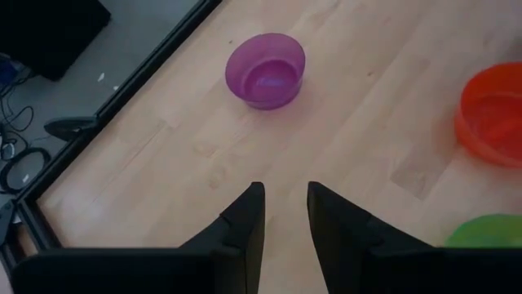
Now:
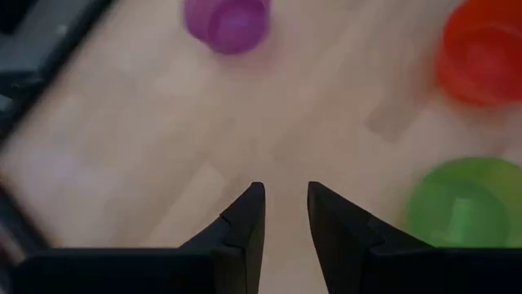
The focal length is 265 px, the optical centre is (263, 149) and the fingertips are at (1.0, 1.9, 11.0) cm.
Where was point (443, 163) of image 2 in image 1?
[471, 219]
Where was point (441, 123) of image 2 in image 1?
[465, 181]
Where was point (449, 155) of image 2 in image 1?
[477, 212]
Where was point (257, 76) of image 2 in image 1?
[288, 129]
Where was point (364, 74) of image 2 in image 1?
[389, 131]
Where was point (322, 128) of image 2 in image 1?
[350, 180]
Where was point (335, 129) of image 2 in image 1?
[363, 181]
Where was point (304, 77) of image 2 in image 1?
[332, 131]
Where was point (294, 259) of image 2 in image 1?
out of view
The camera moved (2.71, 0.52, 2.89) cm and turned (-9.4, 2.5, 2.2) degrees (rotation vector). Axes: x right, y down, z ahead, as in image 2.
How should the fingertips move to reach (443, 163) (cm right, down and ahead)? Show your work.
In image 1: (471, 219)
Lens distortion: small
Corrected for the turn = (471, 219) rotated by (9.4, -2.5, -2.2) degrees = (449, 165)
Parallax in x = 449 - 443 = 6 px, too small to triangulate
Estimated depth ≈ 27.9 cm
Right of the camera ≈ 19.2 cm
Down from the camera ≈ 1.5 cm
From the fingertips = (right, down, depth) - fingertips = (19.2, 1.5, 27.9) - (1.0, 1.9, 11.0) = (18.2, -0.4, 16.9) cm
Is that point where the fingertips would close? no
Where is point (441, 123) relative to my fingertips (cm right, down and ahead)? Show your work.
In image 1: (465, 181)
Lens distortion: small
Corrected for the turn = (465, 181) rotated by (9.4, -2.5, -2.2) degrees = (447, 130)
Parallax in y = 130 - 123 = 7 px, too small to triangulate
Estimated depth ≈ 28.6 cm
Right of the camera ≈ 19.5 cm
Down from the camera ≈ -2.8 cm
From the fingertips = (right, down, depth) - fingertips = (19.5, -2.8, 28.6) - (1.0, 1.9, 11.0) = (18.5, -4.7, 17.6) cm
Is that point where the fingertips would close? no
